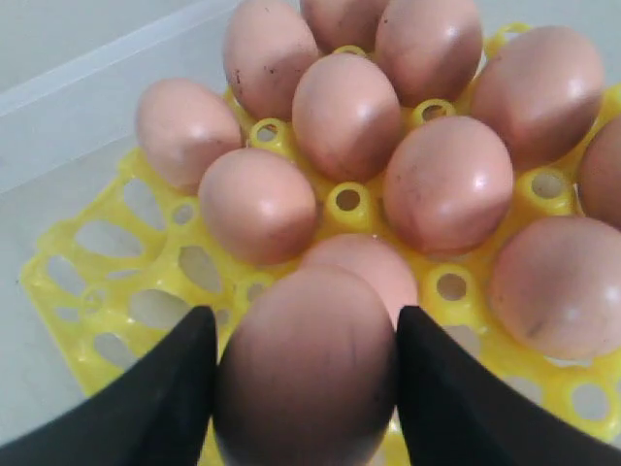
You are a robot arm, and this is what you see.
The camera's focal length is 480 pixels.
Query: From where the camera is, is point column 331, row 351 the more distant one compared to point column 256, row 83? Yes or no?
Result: No.
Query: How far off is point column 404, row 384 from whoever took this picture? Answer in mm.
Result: 107 millimetres.
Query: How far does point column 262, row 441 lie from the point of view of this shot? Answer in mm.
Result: 94 millimetres.
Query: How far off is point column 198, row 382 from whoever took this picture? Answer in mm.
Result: 100 millimetres.
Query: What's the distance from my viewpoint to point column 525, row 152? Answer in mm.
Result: 167 millimetres.
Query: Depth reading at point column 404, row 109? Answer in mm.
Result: 198 millimetres.
